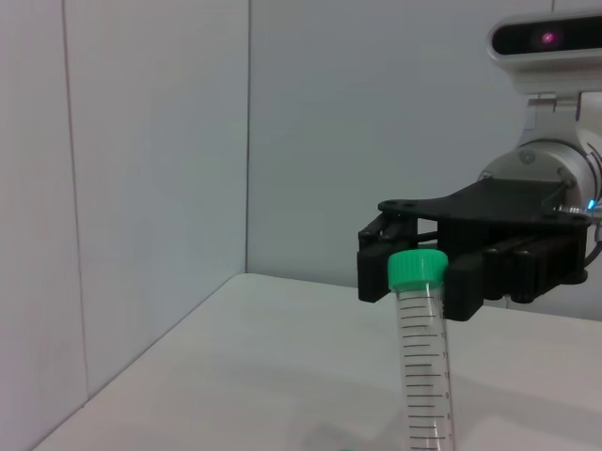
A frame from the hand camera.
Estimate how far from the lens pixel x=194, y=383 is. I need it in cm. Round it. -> 57
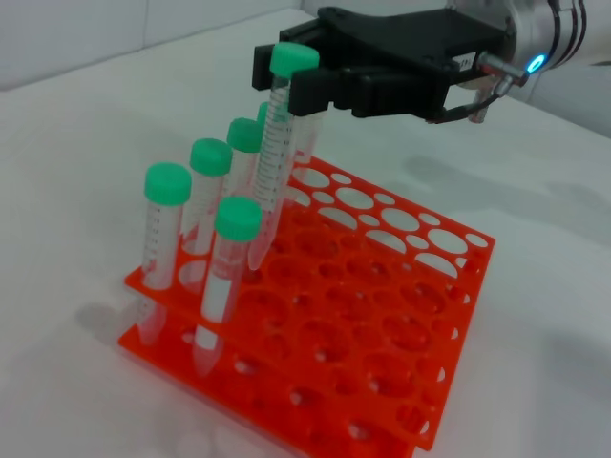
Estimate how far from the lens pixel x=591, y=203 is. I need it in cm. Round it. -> 64
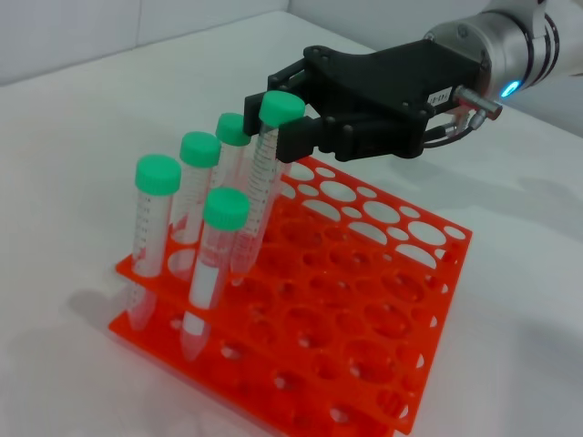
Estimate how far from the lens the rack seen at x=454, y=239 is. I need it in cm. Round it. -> 40
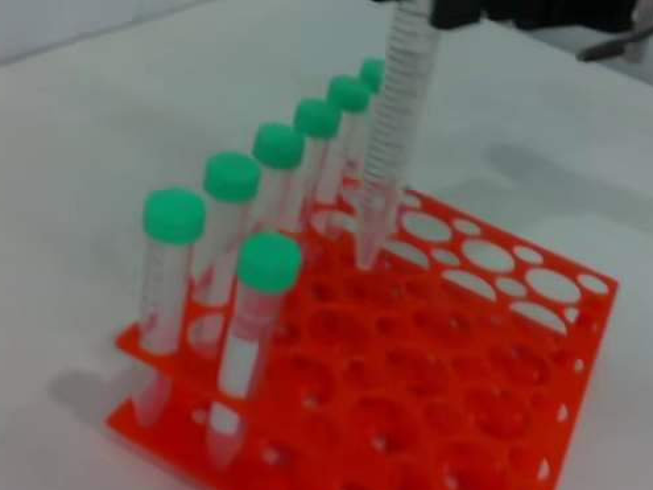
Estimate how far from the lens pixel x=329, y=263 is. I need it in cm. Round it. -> 38
